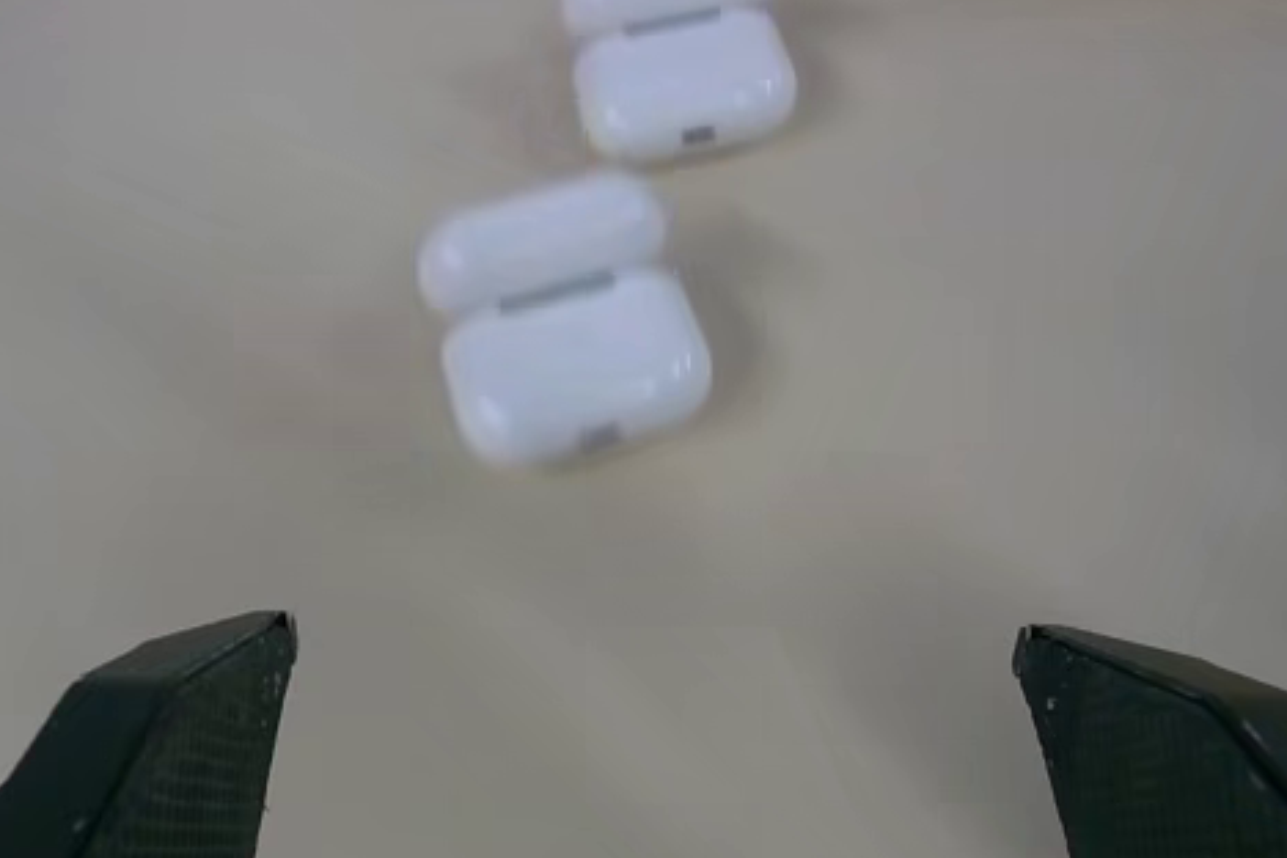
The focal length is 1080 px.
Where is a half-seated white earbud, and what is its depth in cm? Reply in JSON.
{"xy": [576, 350], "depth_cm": 20.7}
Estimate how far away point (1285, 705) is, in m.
0.07
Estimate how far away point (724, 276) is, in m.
0.24
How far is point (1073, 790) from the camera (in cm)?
9.1
